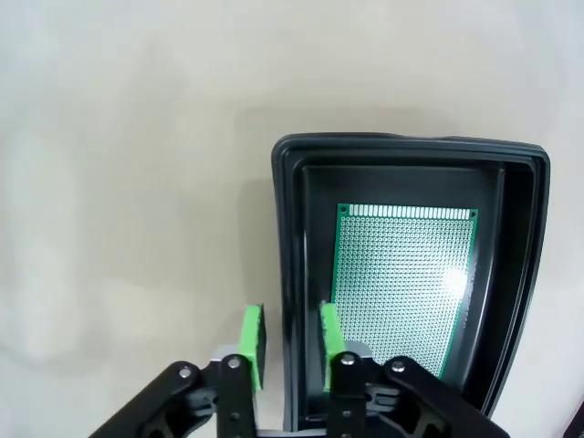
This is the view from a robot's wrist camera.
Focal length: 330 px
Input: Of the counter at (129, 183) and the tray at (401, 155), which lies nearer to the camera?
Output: Looking at the counter at (129, 183) and the tray at (401, 155), what sits nearer the lens is the tray.
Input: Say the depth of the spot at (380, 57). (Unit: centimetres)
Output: In this image, the depth of the spot at (380, 57) is roughly 14.6 cm.
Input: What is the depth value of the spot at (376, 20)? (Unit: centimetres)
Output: Along the camera's viewing axis, the spot at (376, 20) is 14.1 cm out.
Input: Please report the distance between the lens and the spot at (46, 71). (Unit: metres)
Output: In this image, the depth of the spot at (46, 71) is roughly 0.144 m.
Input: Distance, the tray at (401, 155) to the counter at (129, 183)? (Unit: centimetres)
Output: The tray at (401, 155) and the counter at (129, 183) are 13.7 cm apart.
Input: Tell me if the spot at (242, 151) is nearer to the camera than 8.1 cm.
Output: no
